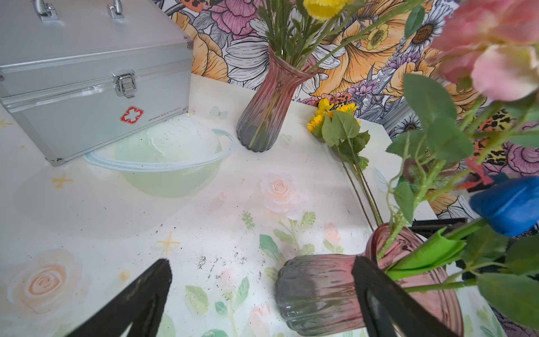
- Find the gripper-frame vertical offset from the pointing axis to the red emblem.
- up 5 millimeters
- How far forward, along the gripper's axis, is the red emblem from the tips of the jaws?
- 275 millimeters
- If we only count the gripper's forward direction, how far is the big leaf at (427,96) from the fingertips?
- 79 millimeters
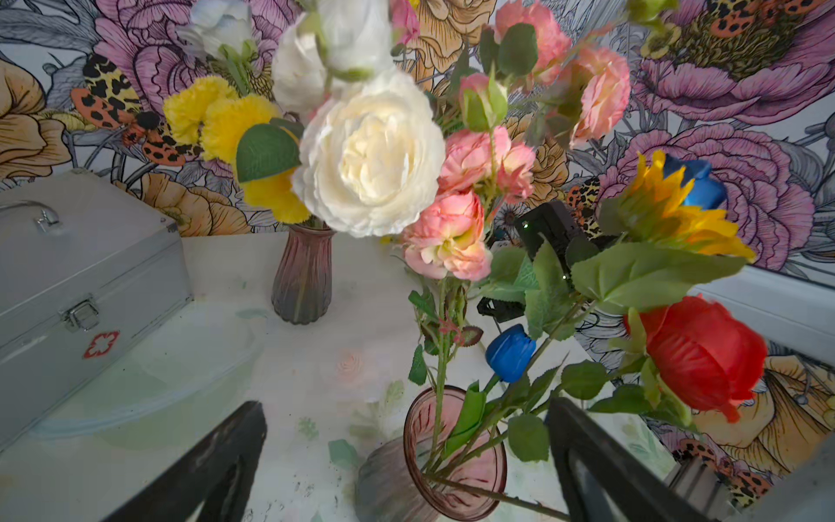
- Find the gripper-frame vertical offset from the pointing axis to the green leaf at (526,428).
- down 133 millimeters
- How far forward, along the gripper's axis, is the silver case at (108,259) from the tips of the jaws?
- 227 millimeters
- If we only count the gripper's forward direction, how far is the green leaf at (526,428) from the fingertips?
- 86 millimeters
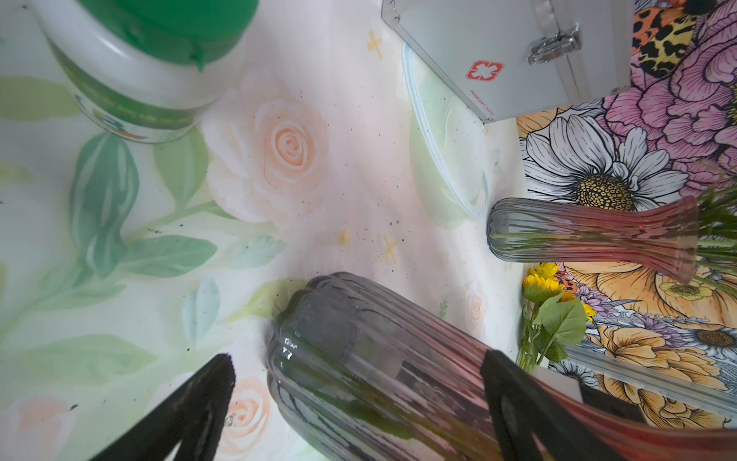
- Find the gripper-frame vertical offset from the pointing axis to the big leaf at (103,194).
- up 44 millimeters
- How far forward, along the gripper's axis, is the big leaf at (103,194) from the tips of the jaws?
- 52 millimeters
- If we only count the gripper's forward direction, how far is the red emblem from the fingertips?
- 271 millimeters
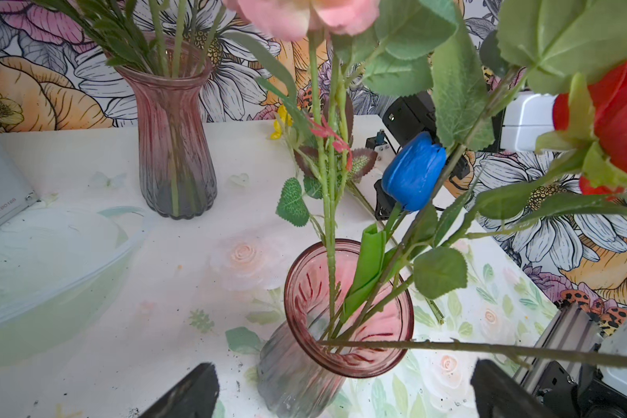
- Find the gripper-frame vertical offset from the pointing axis to the fuzzy green leaf at (396,77).
- up 91 millimeters
- How far forward, along the gripper's axis, is the fuzzy green leaf at (396,77) from the tips of the jaws?
- 100 millimeters
- If we only count the gripper's forward direction, how far is the big leaf at (564,38) from the fingertips?
- 86 millimeters
